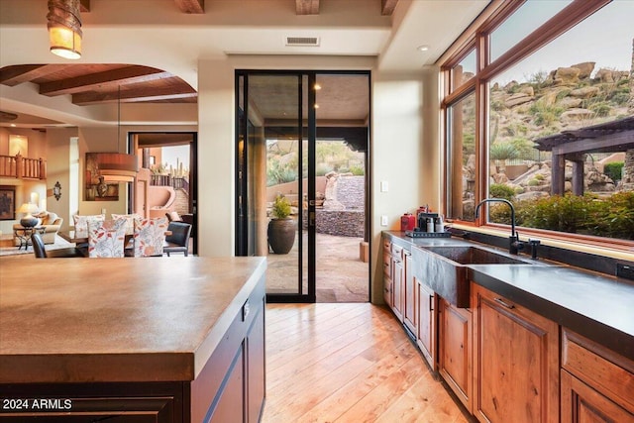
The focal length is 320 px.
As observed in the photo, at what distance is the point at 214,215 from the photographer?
3.80 m

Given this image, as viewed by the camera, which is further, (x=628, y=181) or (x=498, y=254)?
(x=498, y=254)

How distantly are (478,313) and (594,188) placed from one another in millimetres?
992

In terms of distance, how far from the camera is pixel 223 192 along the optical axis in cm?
380

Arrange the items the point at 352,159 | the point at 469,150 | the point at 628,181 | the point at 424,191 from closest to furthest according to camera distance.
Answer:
1. the point at 628,181
2. the point at 469,150
3. the point at 424,191
4. the point at 352,159

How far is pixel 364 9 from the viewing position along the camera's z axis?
3.19 m

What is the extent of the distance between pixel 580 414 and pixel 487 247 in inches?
60.6

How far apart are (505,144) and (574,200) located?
2.85 feet

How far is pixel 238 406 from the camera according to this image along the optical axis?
1188 mm

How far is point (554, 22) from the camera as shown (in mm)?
2066

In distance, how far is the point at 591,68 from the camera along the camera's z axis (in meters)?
1.83

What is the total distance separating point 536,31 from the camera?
2.22m

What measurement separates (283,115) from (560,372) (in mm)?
3662

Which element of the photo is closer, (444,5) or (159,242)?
(444,5)

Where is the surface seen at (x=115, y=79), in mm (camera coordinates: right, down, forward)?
(-3148, -2058, 5055)

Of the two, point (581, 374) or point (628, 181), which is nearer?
point (581, 374)

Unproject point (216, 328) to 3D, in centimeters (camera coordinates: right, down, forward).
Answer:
(-26, 30, 82)

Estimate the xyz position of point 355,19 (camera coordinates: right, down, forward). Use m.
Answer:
(0.38, -1.90, 3.20)

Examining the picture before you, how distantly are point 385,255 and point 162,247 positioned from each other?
3.39 metres

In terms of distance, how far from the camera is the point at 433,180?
384 centimetres

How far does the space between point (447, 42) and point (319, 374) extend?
327 centimetres

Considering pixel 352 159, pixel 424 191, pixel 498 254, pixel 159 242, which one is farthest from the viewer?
pixel 352 159

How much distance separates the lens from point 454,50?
3.35 m
